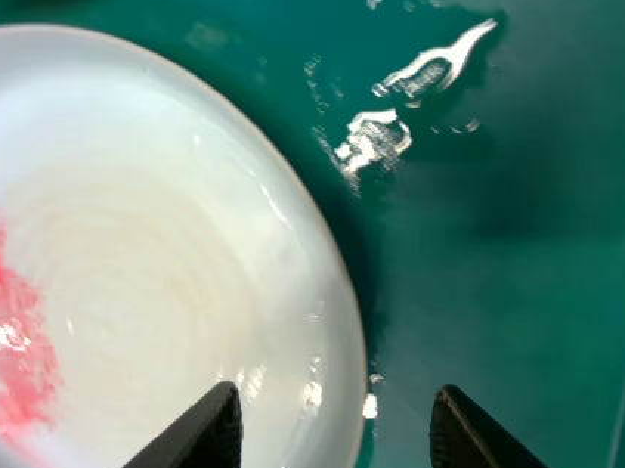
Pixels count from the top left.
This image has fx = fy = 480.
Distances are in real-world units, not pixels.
[request] Let me check the distance from the point at (259, 464) to the point at (185, 27). Reply in plain English.
[reply] ~14.0 centimeters
[request] Checking: how far is the point at (506, 152) from the point at (141, 425)? Reply in plain English.
[reply] The distance is about 15.1 centimeters.
[request] The point at (449, 366) is how far from the camera? Reply in plain English.
[reply] The depth is 14.3 centimeters.
